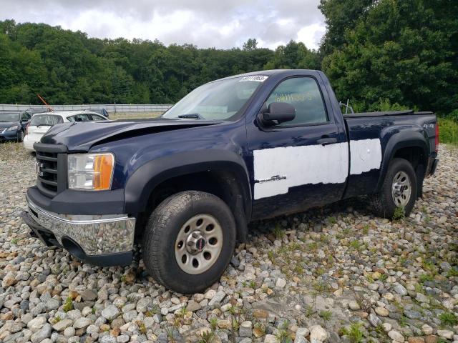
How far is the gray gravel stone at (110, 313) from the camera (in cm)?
259.2
